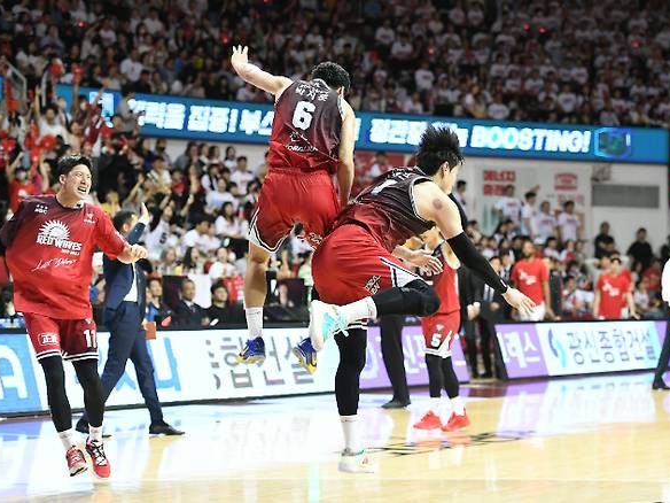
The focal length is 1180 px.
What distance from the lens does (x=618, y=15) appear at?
3310 centimetres

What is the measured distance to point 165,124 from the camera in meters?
24.4

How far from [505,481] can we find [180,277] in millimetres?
9855

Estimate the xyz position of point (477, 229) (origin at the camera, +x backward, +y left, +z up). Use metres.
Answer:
(-25.52, -3.09, 0.48)

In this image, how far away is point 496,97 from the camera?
29459mm

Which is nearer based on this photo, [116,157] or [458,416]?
[458,416]

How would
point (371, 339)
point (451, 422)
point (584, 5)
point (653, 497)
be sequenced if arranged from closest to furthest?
point (653, 497), point (451, 422), point (371, 339), point (584, 5)

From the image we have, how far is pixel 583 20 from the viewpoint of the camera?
32554 millimetres

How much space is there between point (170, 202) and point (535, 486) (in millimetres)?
13500

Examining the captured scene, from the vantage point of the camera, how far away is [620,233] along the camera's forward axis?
1238 inches

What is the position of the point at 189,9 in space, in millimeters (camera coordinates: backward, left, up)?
(-26395, 3235, 5384)

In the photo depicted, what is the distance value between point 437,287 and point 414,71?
17.6 m

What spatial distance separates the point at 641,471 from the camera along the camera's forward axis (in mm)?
8672

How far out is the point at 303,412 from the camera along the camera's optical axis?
1381cm

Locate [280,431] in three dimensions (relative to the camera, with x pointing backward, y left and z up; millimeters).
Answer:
(-11827, 545, -1795)

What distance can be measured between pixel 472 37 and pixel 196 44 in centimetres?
884

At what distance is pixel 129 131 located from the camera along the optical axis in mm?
22105

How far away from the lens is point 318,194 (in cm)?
824

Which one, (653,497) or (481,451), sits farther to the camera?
(481,451)

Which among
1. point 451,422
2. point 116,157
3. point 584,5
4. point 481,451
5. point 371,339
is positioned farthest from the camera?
point 584,5

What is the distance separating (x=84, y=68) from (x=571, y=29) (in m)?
14.9

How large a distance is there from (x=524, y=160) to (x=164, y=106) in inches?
398

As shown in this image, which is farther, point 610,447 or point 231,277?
point 231,277
